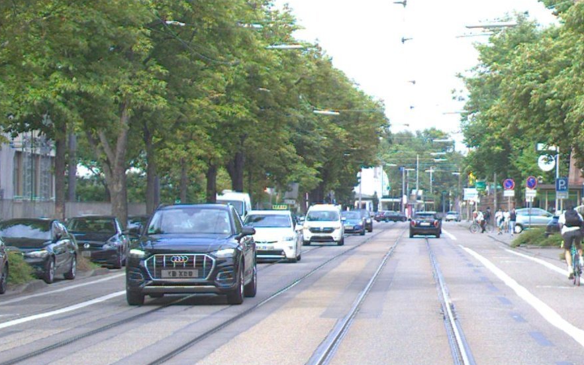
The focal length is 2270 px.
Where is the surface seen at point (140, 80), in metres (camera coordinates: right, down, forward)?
(-4.33, -2.89, 65.14)

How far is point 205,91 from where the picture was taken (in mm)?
78359

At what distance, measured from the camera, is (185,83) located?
6508 cm

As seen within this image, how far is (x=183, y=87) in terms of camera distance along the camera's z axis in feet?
214

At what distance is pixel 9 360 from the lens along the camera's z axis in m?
22.8

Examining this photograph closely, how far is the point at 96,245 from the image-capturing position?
6090cm

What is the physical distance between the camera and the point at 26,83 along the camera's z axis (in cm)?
4699

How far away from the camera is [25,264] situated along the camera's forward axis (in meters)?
44.4

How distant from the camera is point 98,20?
48.6m

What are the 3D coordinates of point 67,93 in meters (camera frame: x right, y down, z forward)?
(-5.38, -2.13, 54.91)

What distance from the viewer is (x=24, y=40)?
1904 inches

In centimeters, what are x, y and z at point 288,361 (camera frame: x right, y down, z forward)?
(-4, 177, 2266)
